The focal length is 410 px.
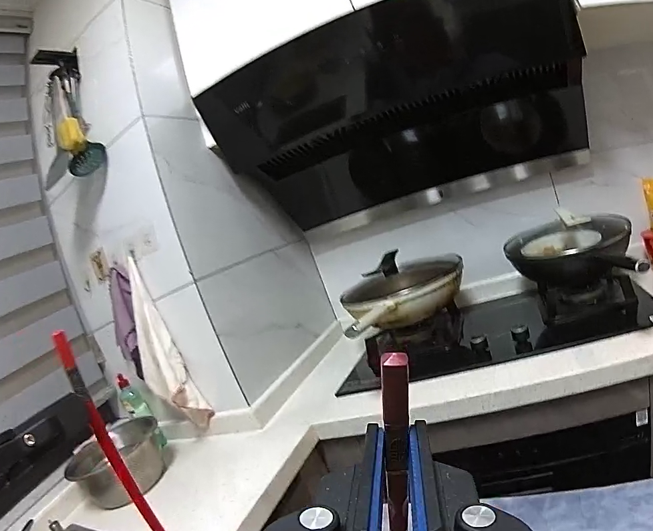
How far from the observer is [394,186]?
1.156 meters

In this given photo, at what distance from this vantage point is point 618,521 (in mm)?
312

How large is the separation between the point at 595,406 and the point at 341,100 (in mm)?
839

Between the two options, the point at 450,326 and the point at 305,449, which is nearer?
the point at 305,449

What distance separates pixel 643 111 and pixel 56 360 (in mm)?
1807

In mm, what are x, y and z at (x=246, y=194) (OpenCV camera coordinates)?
(-226, -199, 1137)

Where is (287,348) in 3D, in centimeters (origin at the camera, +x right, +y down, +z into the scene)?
(-10.8, 22.0, 109.8)

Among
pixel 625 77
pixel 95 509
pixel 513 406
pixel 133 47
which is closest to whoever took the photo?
pixel 513 406

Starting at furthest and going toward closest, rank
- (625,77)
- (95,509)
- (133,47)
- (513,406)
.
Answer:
(625,77) > (133,47) > (95,509) > (513,406)

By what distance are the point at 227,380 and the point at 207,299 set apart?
0.184 m

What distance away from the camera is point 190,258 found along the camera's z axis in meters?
0.873

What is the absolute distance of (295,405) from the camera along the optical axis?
94.3 cm

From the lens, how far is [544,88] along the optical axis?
2.811ft

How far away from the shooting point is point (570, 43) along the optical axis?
2.261 ft

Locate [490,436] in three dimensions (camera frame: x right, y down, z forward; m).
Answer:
(0.304, 0.318, 0.688)

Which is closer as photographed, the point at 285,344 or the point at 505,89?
the point at 505,89

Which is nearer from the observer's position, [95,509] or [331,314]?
[95,509]

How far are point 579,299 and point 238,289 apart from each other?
2.650 feet

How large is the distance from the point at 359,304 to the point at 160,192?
52.5cm

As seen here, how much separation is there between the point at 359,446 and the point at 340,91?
0.779 metres

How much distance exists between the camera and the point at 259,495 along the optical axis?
61.1 cm

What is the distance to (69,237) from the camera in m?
1.006

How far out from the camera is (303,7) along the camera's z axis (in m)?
0.837
